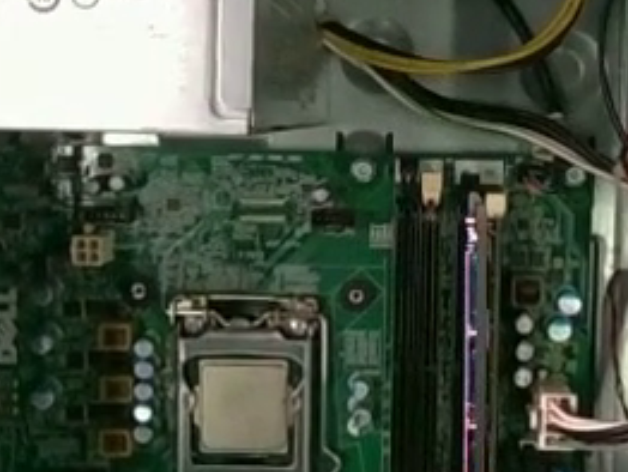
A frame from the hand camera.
Input: Has the spot at column 231, row 25 got more than 100 millimeters of space between it and the camera?
A) Yes B) No
Output: A)
Input: Say the depth of the spot at column 68, row 109.
A) 190 millimeters B) 346 millimeters C) 104 millimeters D) 57 millimeters
Output: A)
Input: How far does the spot at column 37, row 269 sit from the spot at column 231, row 25?
A) 382 millimeters B) 185 millimeters
Output: B)
Input: Tell me the distance from the viewpoint to the spot at column 133, row 61.
A) 389 millimeters B) 808 millimeters C) 187 millimeters
Output: C)
Input: What's the camera's distance to the spot at column 37, row 269?
A) 161 millimeters B) 343 millimeters
Output: B)
Input: Camera distance of the spot at column 77, row 53?
A) 188 millimeters B) 89 millimeters
Output: A)
